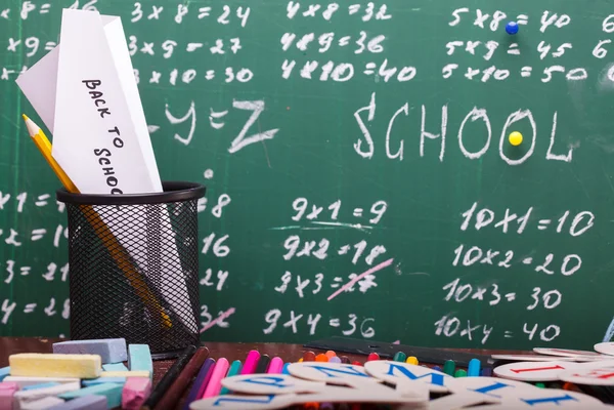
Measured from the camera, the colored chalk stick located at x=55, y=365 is 0.60 m away.
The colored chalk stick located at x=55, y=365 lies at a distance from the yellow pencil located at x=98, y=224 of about 0.11 m.
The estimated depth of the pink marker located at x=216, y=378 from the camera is 0.60 m.
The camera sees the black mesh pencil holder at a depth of 0.68 m.
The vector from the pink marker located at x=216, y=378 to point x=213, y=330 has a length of 0.21 m.
